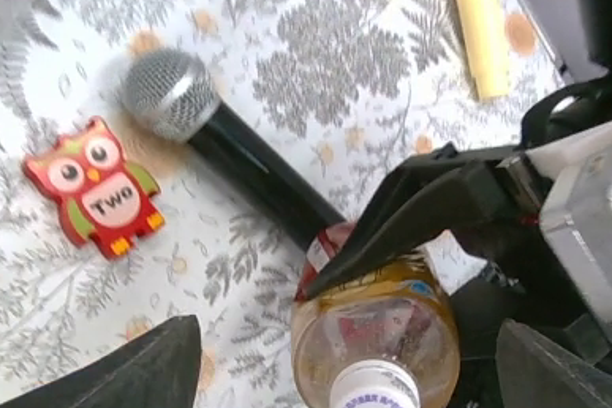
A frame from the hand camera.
Input: Which word, right or left, makes 'the microphone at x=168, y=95 is not to the ___ of the gripper' false from the camera's view?
Output: Left
Input: After turning the picture upside down, would the bottle at x=375, y=342 end up nearer the bottom edge than the owl block at x=102, y=190?
Output: No
Input: If a ripple spread out evenly in all directions from the camera, which object would it pass first, the microphone or the bottle at x=375, y=342?
Output: The bottle
Input: To have a horizontal scan of the image reach the microphone before the bottle at x=375, y=342, should it begin at the right or left edge?
Output: Left
Input: Reading the picture upward from its lower edge, which comes last, the cap at x=375, y=396 or the microphone?
Output: The microphone
Input: If a point cloud filter discards everything nearer than a cutoff distance, which of the microphone or the bottle at x=375, y=342 could survive while the other is cut?
Output: The microphone
